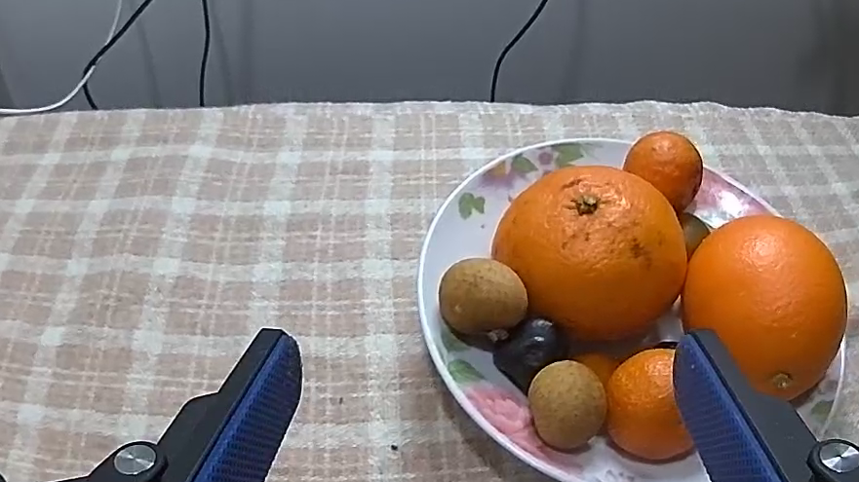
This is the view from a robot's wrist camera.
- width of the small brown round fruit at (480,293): 29 mm
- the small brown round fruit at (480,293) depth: 194 mm
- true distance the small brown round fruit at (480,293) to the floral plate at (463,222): 53 mm
